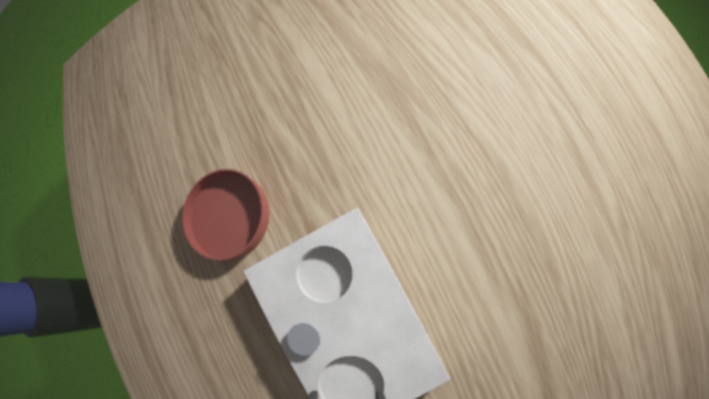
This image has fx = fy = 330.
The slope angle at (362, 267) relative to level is 0°.
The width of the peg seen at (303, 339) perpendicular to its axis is 27 mm.
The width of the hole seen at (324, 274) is 46 mm.
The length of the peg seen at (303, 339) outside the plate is 7 mm.
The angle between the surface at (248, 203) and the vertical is 90°.
